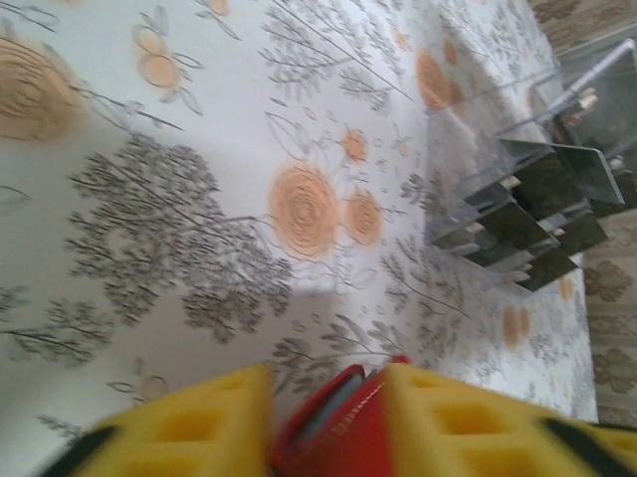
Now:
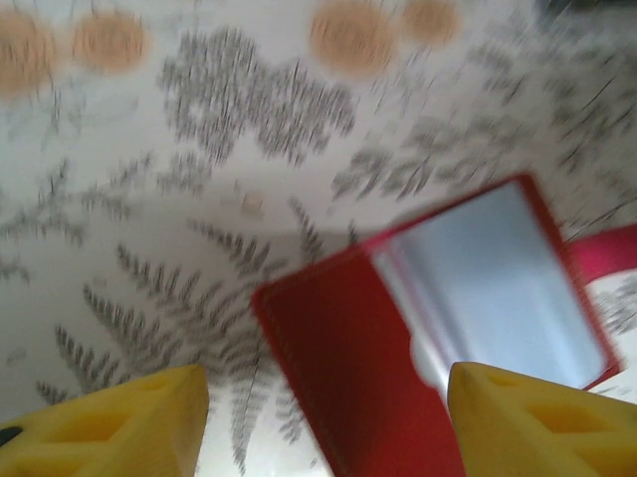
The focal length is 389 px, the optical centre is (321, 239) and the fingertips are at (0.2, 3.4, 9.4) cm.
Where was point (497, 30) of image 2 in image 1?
[399, 246]
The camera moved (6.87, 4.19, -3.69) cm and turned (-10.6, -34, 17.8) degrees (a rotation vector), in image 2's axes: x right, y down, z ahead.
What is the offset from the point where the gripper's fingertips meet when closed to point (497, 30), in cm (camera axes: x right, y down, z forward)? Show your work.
Same point in image 1: (399, 246)
Lens distortion: small
Corrected for the turn = (399, 246) rotated by (10.6, 34, -17.8) degrees = (700, 79)
Disparity in x = 700 - 497 = 203 px
Pixels from centre = 700 - 321 = 379 px
Depth = (focal length * move right - pixels from centre * move ahead) / disparity = (389 * 6.87 - 379 * (-3.69)) / 203 = (2672.43 - (-1398.51)) / 203 = 4070.94 / 203 = 20.1 cm
Right of the camera ~ 9.1 cm
Down from the camera ~ -11.0 cm
From the fingertips = (right, down, depth) - fingertips = (9.1, -11.0, 20.1) - (0.2, 3.4, 9.4) = (8.9, -14.4, 10.7) cm
Between the fingers? no
